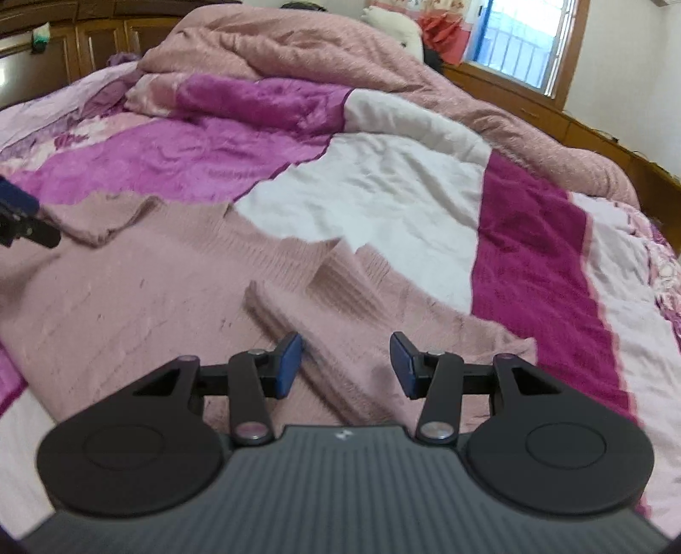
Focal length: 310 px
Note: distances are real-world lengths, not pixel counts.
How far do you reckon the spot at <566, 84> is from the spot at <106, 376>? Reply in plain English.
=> The spot at <566, 84> and the spot at <106, 376> are 298.7 centimeters apart.
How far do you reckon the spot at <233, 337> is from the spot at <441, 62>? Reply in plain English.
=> The spot at <233, 337> and the spot at <441, 62> are 232.2 centimeters apart.
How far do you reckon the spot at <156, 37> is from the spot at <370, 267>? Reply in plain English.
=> The spot at <156, 37> and the spot at <370, 267> are 159.1 centimeters apart.
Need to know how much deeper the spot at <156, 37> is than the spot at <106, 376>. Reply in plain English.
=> Relative to the spot at <106, 376>, the spot at <156, 37> is further back by 88.4 centimeters.
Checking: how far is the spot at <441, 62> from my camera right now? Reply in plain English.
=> Looking through the camera, the spot at <441, 62> is about 183.6 centimeters away.
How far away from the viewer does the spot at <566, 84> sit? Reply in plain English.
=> The distance from the camera to the spot at <566, 84> comes out to 180.9 centimeters.
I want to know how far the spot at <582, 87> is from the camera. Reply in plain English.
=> Measured from the camera, the spot at <582, 87> is 175.4 centimeters away.
